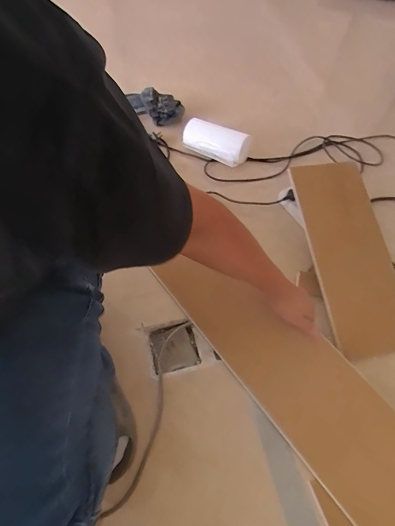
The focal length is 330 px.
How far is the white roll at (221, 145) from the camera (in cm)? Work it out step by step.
Edge pixels: (182, 133), (248, 154)
Real size ≈ 19.9 cm
Size in pixels = √((248 - 182)² + (154 - 133)²) = 69 px
Depth = focal length · real size / size in pixels = 330 · 19.9 / 69 = 95.2 cm
